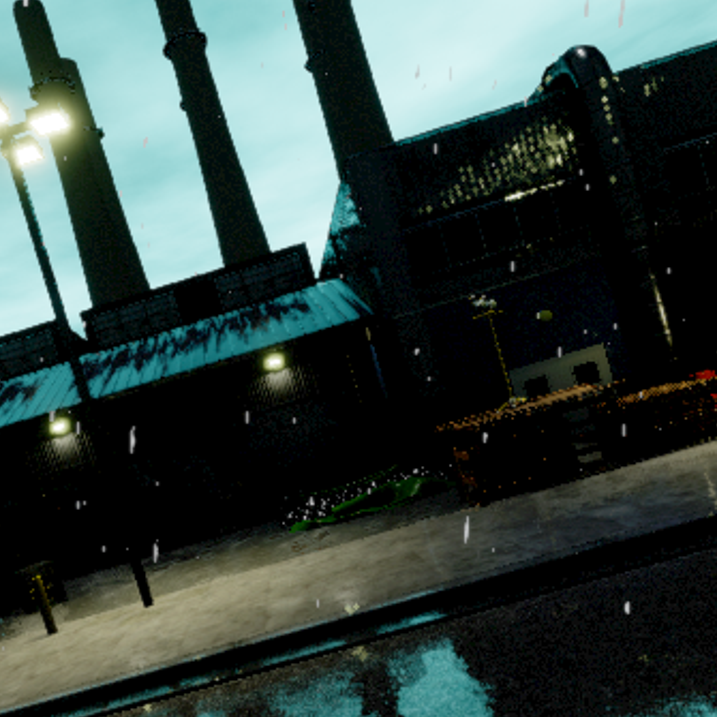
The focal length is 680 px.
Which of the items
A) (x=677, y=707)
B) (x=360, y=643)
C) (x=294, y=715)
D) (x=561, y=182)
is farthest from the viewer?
(x=561, y=182)

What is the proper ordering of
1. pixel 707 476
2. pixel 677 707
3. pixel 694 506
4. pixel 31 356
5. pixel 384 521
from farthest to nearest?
1. pixel 31 356
2. pixel 384 521
3. pixel 707 476
4. pixel 694 506
5. pixel 677 707

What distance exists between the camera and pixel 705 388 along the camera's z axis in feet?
48.7

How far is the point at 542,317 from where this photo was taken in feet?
73.3

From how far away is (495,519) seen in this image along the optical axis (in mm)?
12610

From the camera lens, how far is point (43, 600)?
12376 millimetres

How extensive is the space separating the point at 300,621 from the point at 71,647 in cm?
482

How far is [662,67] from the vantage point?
23747mm

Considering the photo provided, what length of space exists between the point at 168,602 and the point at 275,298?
764 inches

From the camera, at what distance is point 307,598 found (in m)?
10.2

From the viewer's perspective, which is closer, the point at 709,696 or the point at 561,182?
the point at 709,696

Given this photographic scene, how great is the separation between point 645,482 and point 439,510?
473cm

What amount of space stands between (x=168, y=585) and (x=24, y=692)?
6.53 m

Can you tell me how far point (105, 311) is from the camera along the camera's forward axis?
31.1 m

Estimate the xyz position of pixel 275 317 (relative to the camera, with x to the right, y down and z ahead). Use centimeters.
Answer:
(-327, -136, 2609)

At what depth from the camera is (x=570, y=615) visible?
303 inches

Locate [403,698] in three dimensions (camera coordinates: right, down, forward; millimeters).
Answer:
(442, 3370, 6438)

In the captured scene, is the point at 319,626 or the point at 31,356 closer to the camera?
the point at 319,626

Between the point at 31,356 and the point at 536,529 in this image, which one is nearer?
the point at 536,529

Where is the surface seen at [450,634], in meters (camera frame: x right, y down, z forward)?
(1.07, 3.30, 7.94)

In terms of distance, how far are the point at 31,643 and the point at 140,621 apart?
2.63m

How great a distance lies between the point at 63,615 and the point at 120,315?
1875 centimetres

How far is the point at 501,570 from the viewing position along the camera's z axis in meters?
9.10
